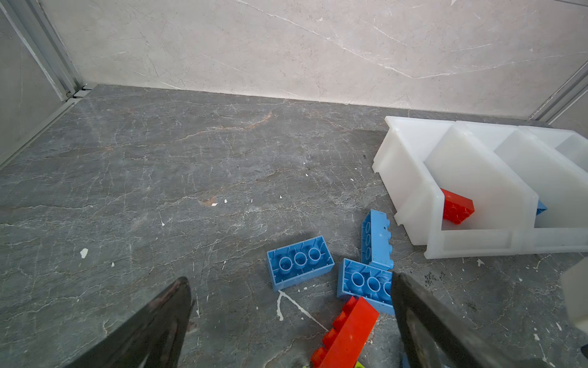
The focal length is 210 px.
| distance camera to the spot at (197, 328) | 0.181 meters. |
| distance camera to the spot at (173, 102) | 0.397 meters. |
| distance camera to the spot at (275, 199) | 0.282 meters. |
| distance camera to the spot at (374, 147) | 0.387 meters. |
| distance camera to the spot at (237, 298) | 0.200 meters. |
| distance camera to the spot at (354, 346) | 0.162 meters. |
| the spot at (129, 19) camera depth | 0.375 meters. |
